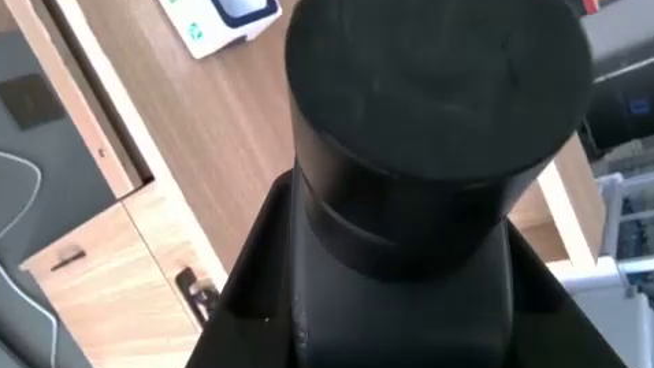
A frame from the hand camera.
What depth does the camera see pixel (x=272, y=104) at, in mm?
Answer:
565 mm
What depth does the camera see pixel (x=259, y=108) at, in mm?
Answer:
545 mm
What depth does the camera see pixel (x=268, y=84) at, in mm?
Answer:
568 mm
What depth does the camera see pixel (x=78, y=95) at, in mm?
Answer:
474 mm
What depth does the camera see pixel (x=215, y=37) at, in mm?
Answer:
476 mm
